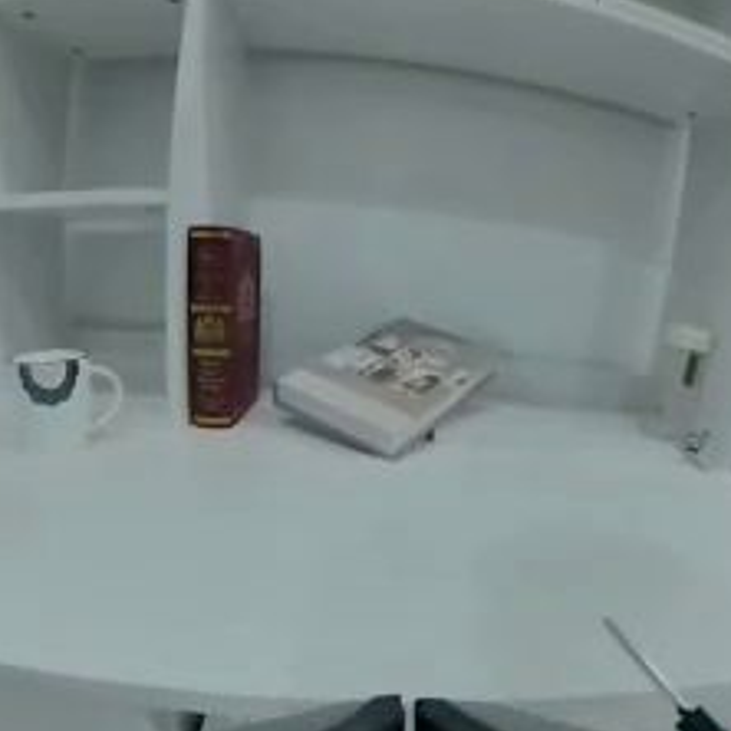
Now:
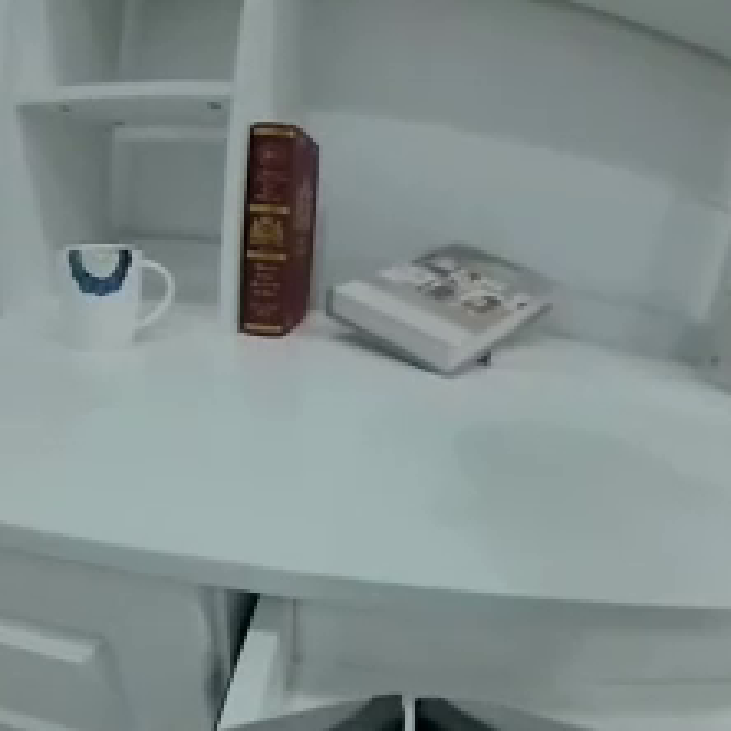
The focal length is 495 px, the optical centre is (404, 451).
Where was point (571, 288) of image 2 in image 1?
[513, 351]
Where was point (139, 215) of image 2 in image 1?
[92, 305]
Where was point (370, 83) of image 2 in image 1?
[307, 168]
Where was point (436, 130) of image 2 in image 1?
[373, 209]
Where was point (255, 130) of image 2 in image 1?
[192, 233]
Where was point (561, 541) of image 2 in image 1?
[486, 640]
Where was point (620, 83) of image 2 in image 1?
[548, 150]
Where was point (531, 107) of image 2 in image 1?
[464, 180]
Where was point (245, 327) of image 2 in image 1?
[195, 421]
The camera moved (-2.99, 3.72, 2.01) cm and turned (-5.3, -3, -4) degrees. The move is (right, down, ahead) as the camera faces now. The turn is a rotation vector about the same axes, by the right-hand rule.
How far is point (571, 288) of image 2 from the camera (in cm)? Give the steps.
Same point in image 1: (513, 351)
Lens distortion: too large to triangulate
Estimated depth ~ 74.7 cm
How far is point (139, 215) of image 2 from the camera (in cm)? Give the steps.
Same point in image 1: (92, 305)
Lens distortion: too large to triangulate
Estimated depth ~ 68.4 cm
